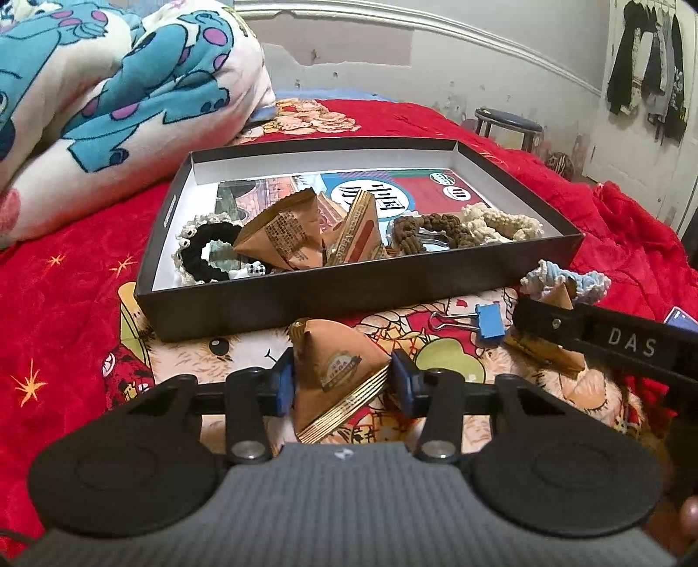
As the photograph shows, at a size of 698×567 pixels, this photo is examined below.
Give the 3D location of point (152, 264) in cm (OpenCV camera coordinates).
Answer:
(-12.1, -0.8, 17.8)

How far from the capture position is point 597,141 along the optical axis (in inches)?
80.78

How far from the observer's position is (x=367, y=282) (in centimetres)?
17.8

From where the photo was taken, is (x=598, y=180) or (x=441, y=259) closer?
(x=441, y=259)

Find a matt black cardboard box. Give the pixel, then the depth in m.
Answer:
[361, 297], 0.185 m

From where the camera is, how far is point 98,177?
0.263 metres

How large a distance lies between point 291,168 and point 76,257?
24.1 centimetres

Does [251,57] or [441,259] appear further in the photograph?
[251,57]

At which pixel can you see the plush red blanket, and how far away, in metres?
(65, 305), 0.173 metres

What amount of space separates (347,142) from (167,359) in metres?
0.291

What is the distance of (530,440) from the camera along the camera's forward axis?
0.056 m

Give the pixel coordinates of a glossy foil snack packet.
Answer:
(338,371)

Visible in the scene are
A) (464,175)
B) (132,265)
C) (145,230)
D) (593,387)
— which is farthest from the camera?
(464,175)

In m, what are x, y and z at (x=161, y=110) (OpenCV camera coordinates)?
(-0.205, -0.186, 0.287)

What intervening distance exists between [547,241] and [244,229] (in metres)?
0.212

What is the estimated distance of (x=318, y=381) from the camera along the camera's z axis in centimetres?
12.7

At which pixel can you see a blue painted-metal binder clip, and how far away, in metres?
(488, 322), 0.184 metres

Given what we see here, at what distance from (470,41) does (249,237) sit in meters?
1.630

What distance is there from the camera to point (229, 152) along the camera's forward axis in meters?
0.316

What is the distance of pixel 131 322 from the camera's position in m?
0.177

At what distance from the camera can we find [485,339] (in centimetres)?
17.8
